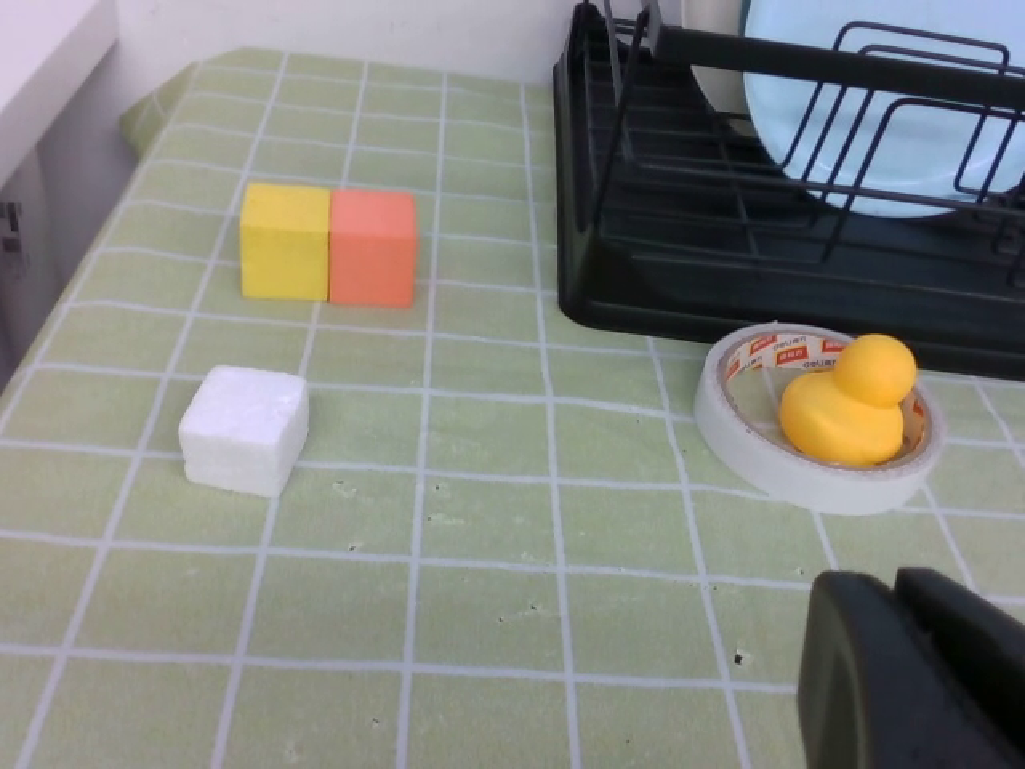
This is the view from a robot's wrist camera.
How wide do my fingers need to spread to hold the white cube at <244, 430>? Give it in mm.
41 millimeters.
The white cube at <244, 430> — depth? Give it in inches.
12.4 inches.
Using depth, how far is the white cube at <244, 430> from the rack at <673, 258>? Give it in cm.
19.5 centimeters.
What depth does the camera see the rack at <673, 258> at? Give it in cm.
41.1 centimeters.
